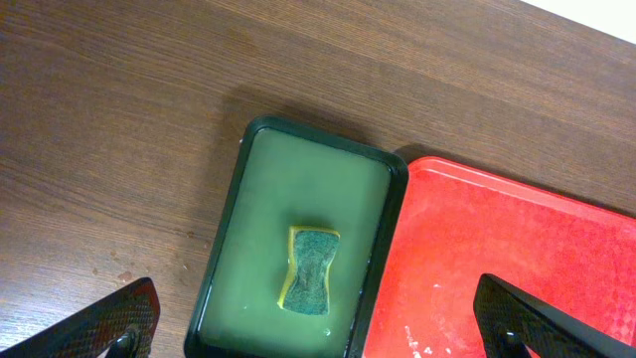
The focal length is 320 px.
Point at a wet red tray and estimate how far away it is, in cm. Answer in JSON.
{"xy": [482, 224], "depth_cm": 42.2}
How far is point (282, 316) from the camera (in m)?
0.371
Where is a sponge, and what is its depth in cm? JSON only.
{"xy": [314, 242], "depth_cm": 35.7}
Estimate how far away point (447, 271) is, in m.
0.411
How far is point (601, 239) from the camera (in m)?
0.452
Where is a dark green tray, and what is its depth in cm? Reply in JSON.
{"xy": [388, 220], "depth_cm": 38.1}
